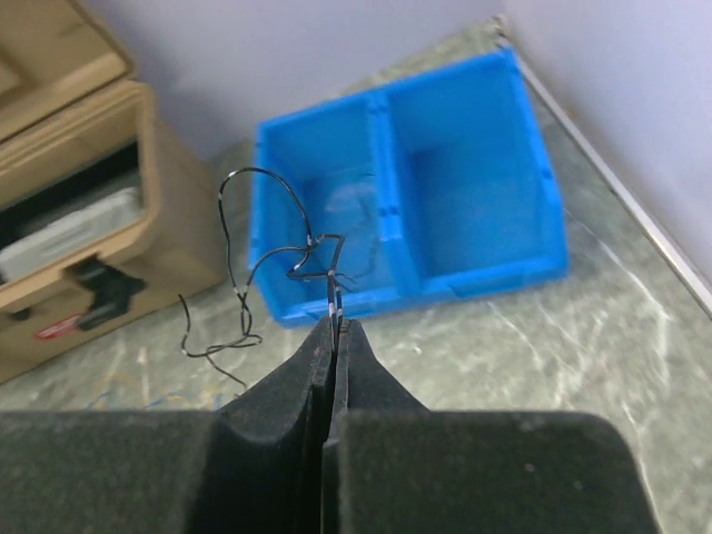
Prompt: For this photo, is the point at [325, 77] or the point at [276, 258] closer to the camera?
Response: The point at [276, 258]

Prompt: Check which of the point at [458, 235] and the point at [79, 366] is farther from the camera.
Response: The point at [79, 366]

Prompt: What depth does the camera see the point at [67, 300] at, in m?
Response: 0.560m

Prompt: In this picture, how far from the camera is the point at [515, 46], in m?
Response: 0.686m

Prompt: How far does the point at [621, 191] lie from the point of view of this shot, in m?
Response: 0.523m

